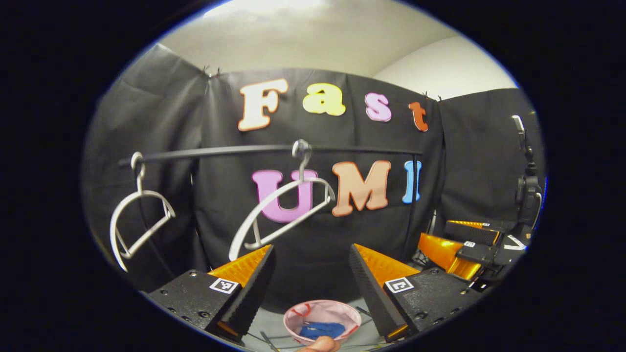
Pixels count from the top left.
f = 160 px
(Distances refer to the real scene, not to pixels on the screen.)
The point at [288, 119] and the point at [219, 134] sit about 12.2 inches from each other.
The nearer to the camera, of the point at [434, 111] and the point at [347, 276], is the point at [347, 276].
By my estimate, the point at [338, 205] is 25.8 inches from the camera.
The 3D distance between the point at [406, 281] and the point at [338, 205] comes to 23.4 inches.
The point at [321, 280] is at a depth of 26.0 inches.
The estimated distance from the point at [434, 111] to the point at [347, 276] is 54.4 inches.
